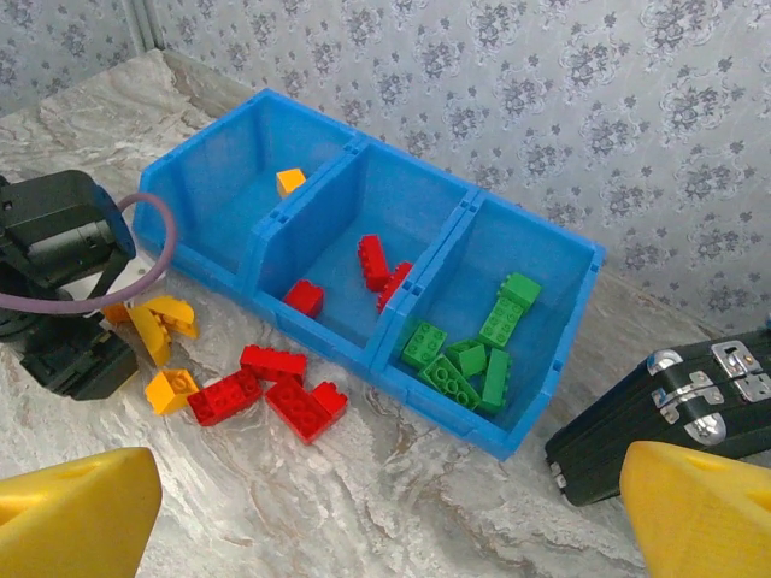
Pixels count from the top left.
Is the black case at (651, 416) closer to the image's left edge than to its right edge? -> No
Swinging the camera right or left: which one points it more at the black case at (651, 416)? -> Right
